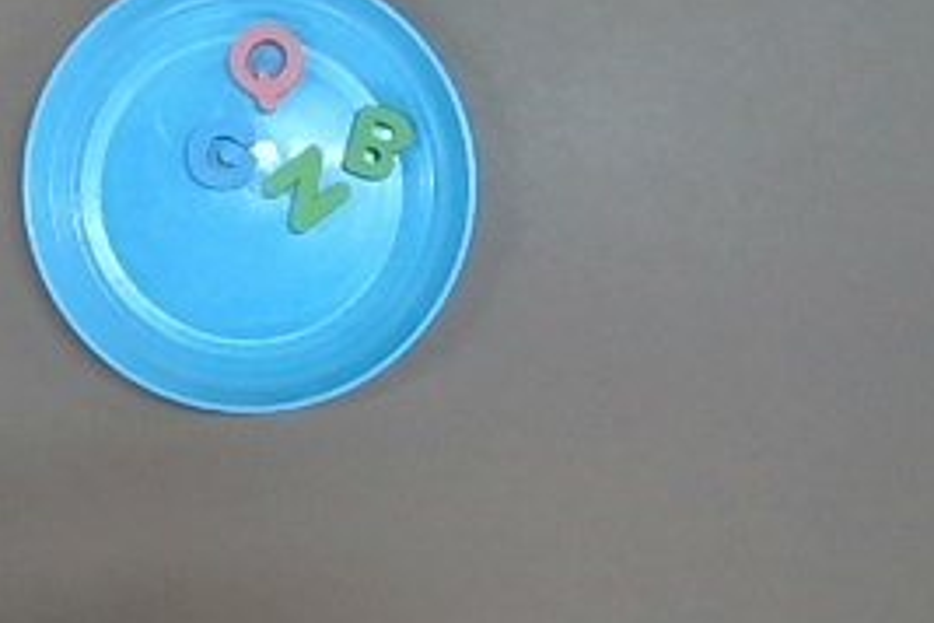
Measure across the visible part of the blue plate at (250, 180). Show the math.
Real span ≈ 19.6 cm
Opposite edges: (26, 185), (473, 185)
Apparent span = 473 - 26 = 447 px
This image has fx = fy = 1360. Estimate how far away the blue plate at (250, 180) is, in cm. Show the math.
Depth = focal length * real span / apparent span = 1360 * 19.6 / 447 = 59.6 cm
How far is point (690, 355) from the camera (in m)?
0.618
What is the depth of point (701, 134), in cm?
61.0
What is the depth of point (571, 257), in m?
0.615
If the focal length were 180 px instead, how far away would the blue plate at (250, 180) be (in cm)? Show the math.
Depth = focal length * real span / apparent span = 180 * 19.6 / 447 = 7.9 cm
